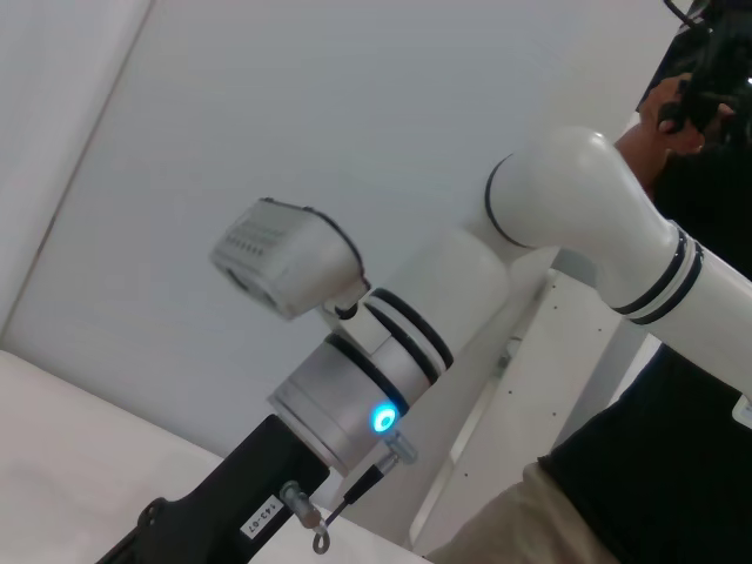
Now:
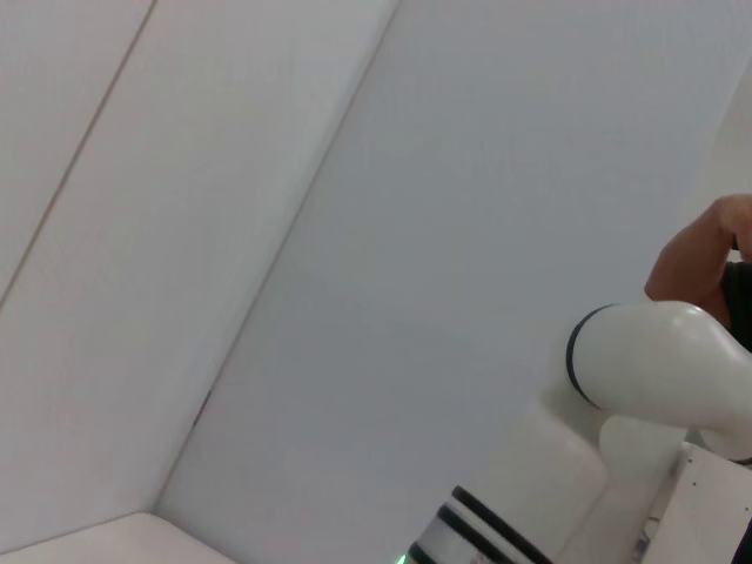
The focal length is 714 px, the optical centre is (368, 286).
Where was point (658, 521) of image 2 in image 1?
[520, 340]
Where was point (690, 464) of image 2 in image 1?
[553, 290]
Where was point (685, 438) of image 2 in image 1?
[551, 265]
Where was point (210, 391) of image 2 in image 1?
[56, 215]
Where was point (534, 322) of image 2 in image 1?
[418, 149]
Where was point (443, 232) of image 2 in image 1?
[324, 40]
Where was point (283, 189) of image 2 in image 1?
out of view
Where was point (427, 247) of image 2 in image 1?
[305, 57]
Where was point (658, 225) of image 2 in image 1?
[555, 44]
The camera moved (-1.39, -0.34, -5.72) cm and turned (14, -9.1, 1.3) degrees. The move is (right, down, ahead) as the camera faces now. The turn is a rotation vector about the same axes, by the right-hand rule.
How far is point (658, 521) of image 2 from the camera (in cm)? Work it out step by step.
In image 1: (520, 340)
Lens distortion: small
Without the rotation = (520, 340) rotated by (-14, 9.1, -1.3) degrees = (659, 525)
Shift in y = 525 - 521 = 4 px, too small to triangulate
Depth: about 158.4 cm
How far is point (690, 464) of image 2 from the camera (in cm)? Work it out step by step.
In image 1: (553, 290)
Lens distortion: small
Without the rotation = (553, 290) rotated by (-14, 9.1, -1.3) degrees = (691, 468)
Shift in y = 468 - 464 = 4 px, too small to triangulate
Depth: about 155.9 cm
